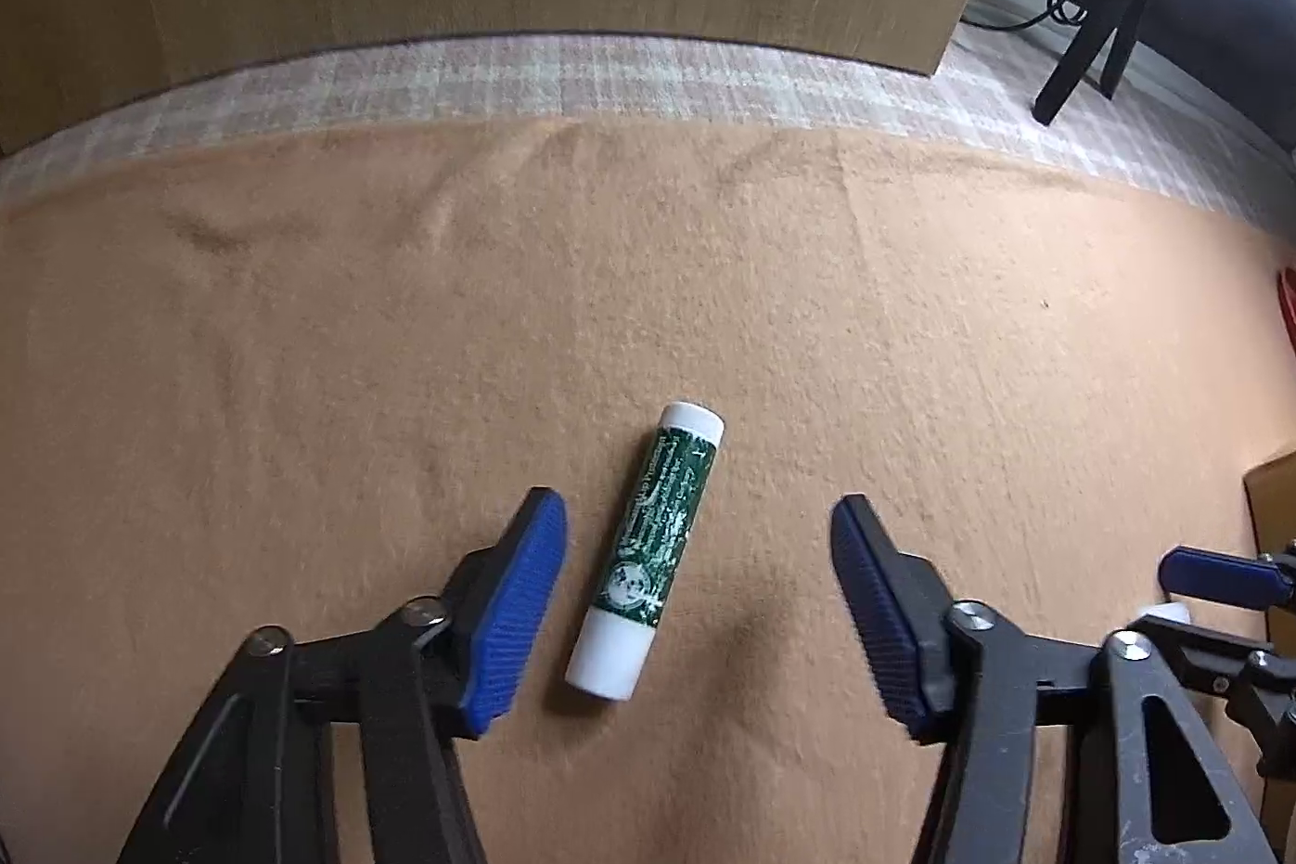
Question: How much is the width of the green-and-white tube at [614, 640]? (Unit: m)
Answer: Looks like 0.014 meters.

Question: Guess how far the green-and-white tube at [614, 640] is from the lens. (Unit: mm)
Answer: Close to 109 millimeters.

